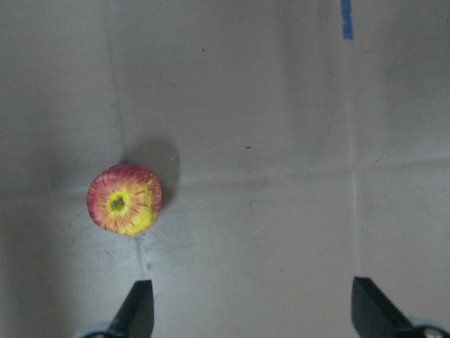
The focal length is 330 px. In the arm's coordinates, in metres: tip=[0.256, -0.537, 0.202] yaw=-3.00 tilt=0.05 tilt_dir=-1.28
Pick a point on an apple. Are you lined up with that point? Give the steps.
Apple: at (124, 201)
Where the gripper would land: (240, 212)
Error right in the image: about -0.110 m
Error up in the image: about 0.024 m
Image right, in the arm's axes = (cos(yaw), sin(yaw)) = (cos(-3.00), sin(-3.00)) = (-0.990, -0.141)
Image up, in the arm's axes = (-sin(yaw), cos(yaw)) = (0.141, -0.990)
Move = error right * image right + error up * image up = -0.110 * (-0.990, -0.141) + 0.024 * (0.141, -0.990) = (0.112, -0.008) m
Target = tip + move = (0.256, -0.537) + (0.112, -0.008) = (0.368, -0.545) m
Length of the move = sqrt(0.112^2 + (-0.008)^2) = 0.112 m
Lined up (within 0.02 m)? 0.112 >= 0.02, so no
